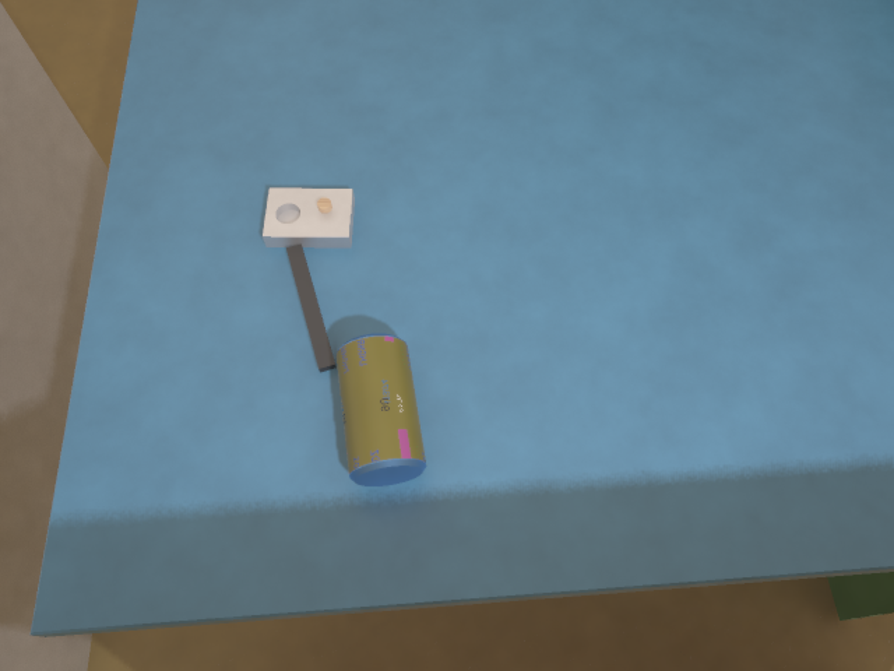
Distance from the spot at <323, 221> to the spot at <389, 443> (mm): 267
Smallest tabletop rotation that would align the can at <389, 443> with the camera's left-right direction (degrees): 81
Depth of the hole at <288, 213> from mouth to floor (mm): 11
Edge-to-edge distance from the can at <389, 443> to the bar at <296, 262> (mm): 12
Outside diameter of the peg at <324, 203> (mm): 14
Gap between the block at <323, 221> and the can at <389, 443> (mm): 134
